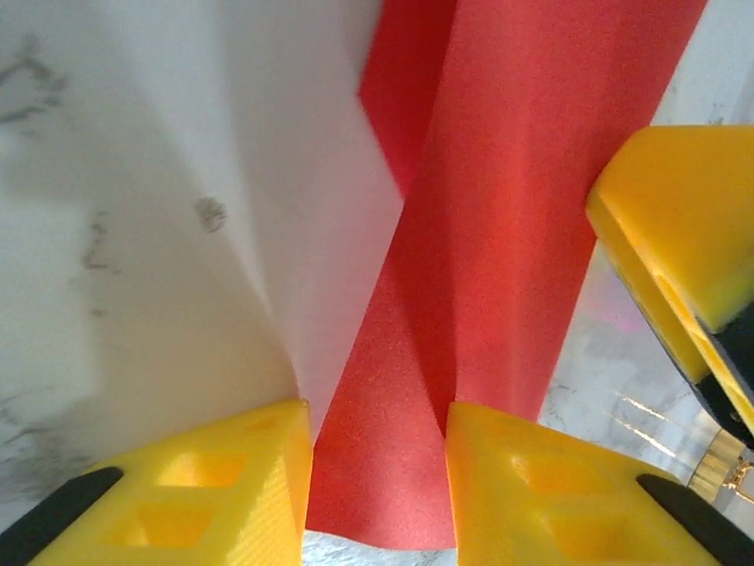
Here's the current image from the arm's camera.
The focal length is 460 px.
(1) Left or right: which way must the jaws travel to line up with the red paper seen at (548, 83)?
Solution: right
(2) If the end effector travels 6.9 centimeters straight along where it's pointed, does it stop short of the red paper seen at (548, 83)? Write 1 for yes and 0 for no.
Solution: 0
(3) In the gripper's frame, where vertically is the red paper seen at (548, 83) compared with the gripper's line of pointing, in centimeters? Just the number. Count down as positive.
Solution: -6.1
